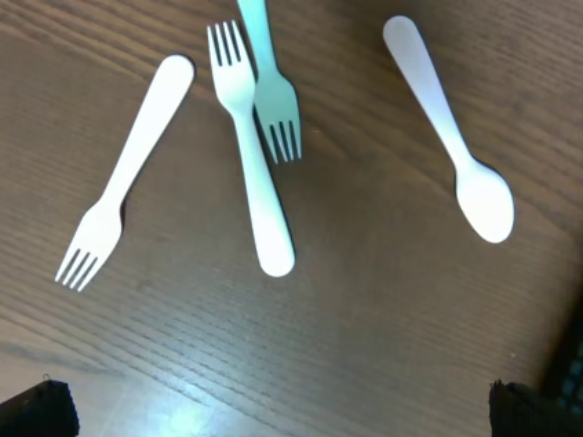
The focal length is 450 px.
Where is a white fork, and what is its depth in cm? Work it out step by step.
Pixel: (95, 240)
Edge pixels: (71, 286), (185, 58)
Size in pixels = sqrt((185 - 71)^2 + (286 - 58)^2) = 255 px
True size ≈ 16.3 cm
Distance = focal length * true size / size in pixels = 450 * 16.3 / 255 = 28.8 cm
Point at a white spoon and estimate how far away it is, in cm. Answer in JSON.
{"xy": [484, 195], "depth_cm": 28.6}
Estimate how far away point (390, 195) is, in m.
0.29
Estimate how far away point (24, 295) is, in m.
0.28
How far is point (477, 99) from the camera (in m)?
0.29
